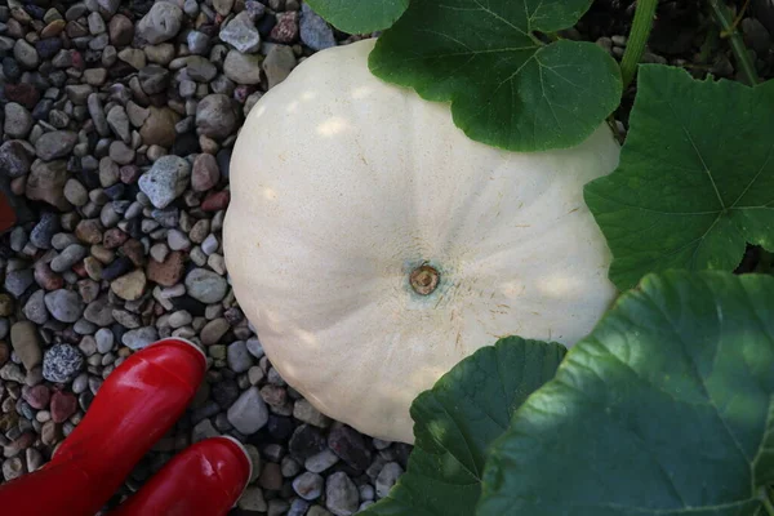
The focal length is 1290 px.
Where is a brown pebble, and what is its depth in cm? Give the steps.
Pixel: (48, 183)
Edges: (40, 160), (61, 209)
Size in pixels = sqrt((61 - 40)^2 + (209 - 160)^2) = 53 px
Actual size ≈ 6.1 cm
Depth = focal length * actual size / size in pixels = 1290 * 6.1 / 53 = 148.5 cm
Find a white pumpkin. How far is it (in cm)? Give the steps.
Pixel: (401, 241)
Edges: (231, 203), (614, 292)
Size in pixels = sqrt((614 - 231)^2 + (292 - 203)^2) = 393 px
Actual size ≈ 36.0 cm
Depth = focal length * actual size / size in pixels = 1290 * 36.0 / 393 = 118.2 cm
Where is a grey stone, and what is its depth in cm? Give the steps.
Pixel: (165, 179)
Edges: (148, 198), (185, 160)
Size in pixels = sqrt((185 - 148)^2 + (198 - 160)^2) = 53 px
Actual size ≈ 5.9 cm
Depth = focal length * actual size / size in pixels = 1290 * 5.9 / 53 = 143.6 cm
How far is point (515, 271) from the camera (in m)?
1.166
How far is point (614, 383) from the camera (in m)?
0.939
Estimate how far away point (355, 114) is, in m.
1.179
